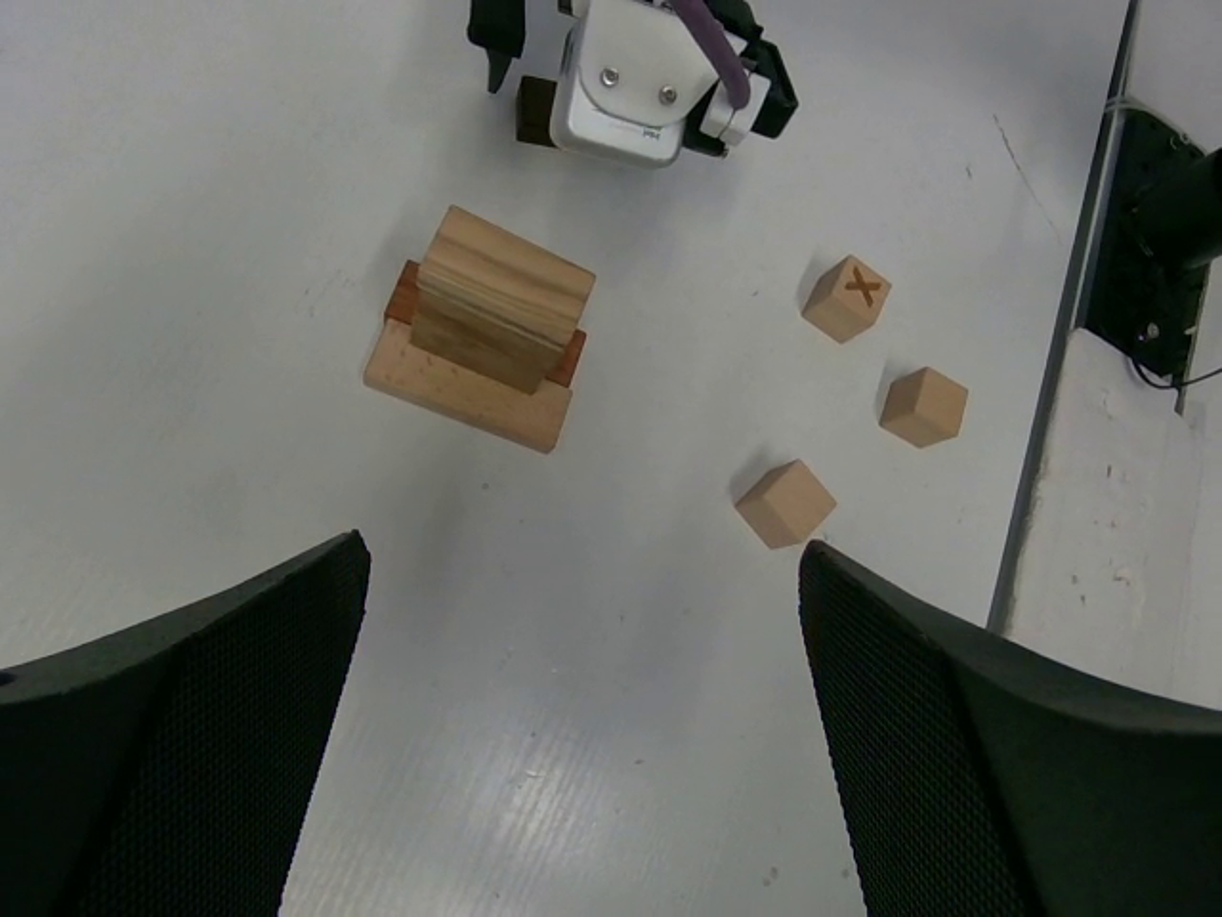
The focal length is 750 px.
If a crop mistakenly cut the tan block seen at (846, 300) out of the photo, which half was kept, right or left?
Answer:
Left
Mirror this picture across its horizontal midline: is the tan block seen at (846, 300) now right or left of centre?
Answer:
Right
